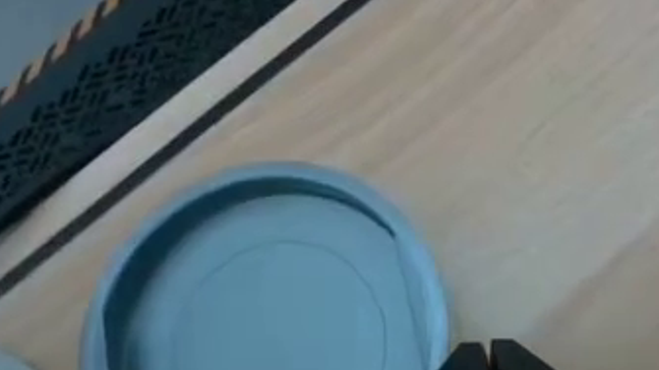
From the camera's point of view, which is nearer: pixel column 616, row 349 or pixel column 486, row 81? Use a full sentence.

Between pixel column 616, row 349 and pixel column 486, row 81, the one that comes first in depth is pixel column 616, row 349.

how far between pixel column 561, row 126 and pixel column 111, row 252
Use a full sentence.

The Euclidean distance from pixel column 561, row 126 to pixel column 111, row 252 measures 10.8cm.

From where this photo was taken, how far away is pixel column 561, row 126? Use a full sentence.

The camera sees pixel column 561, row 126 at a depth of 13.9cm.

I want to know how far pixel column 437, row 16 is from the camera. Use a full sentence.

The z-distance from the camera to pixel column 437, row 16 is 15.6cm.

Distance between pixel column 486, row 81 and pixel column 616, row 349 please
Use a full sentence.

Measured in 3D, the distance from pixel column 486, row 81 to pixel column 616, row 349 is 6.7cm.

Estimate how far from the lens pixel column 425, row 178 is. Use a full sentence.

Looking through the camera, pixel column 425, row 178 is about 14.4cm away.

